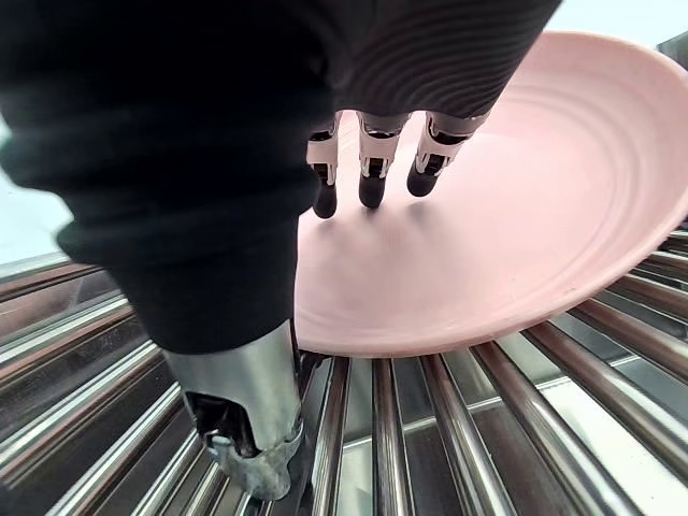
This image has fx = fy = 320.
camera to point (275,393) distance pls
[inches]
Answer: 2.6
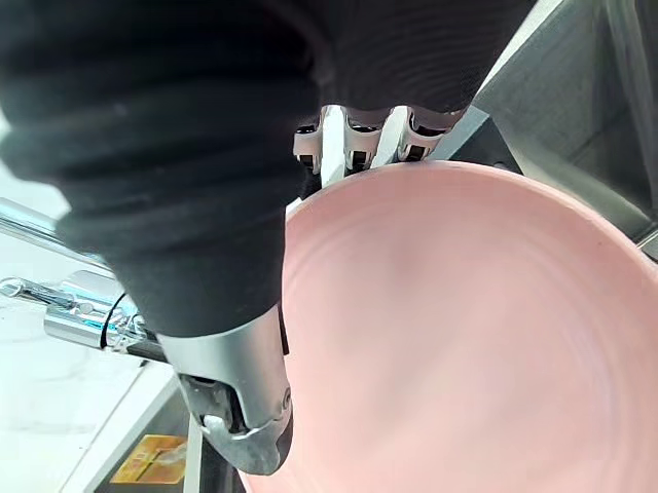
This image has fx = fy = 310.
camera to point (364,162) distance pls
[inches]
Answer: 5.5
